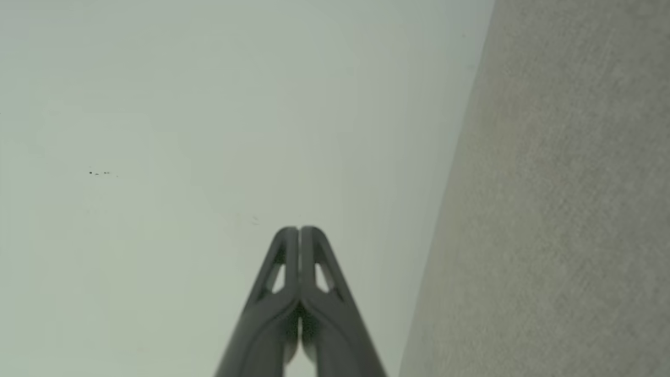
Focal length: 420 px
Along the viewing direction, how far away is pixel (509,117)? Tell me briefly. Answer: 28.1 centimeters or so.
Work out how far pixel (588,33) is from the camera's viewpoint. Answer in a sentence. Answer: I'd estimate 20.6 centimeters.
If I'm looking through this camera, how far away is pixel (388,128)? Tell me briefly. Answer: 61.2 centimeters.
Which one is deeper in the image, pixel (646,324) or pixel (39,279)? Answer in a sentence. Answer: Pixel (39,279) is further away.
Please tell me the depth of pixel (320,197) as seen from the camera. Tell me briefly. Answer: Looks like 66.4 centimeters.
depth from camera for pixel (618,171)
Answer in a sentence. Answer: That's 18.4 centimeters.
